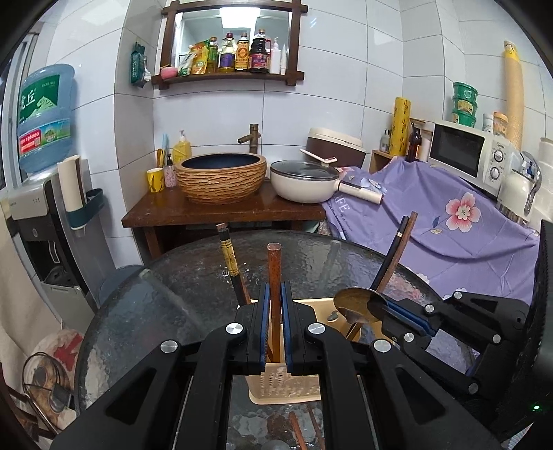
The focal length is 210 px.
In this image, the spot at (408, 208) is behind the spot at (245, 405) by roughly 55.1 centimetres.
Of the spot at (397, 82) and the brown chopstick at (273, 277), nearest the camera position is the brown chopstick at (273, 277).
The spot at (245, 236) sits 60.6 centimetres from the camera.
In the real scene, the spot at (363, 119) and the brown chopstick at (273, 277) are separated by 129.7 centimetres, point to point.
The z-distance from the camera to the spot at (392, 150) is 103.5 centimetres.
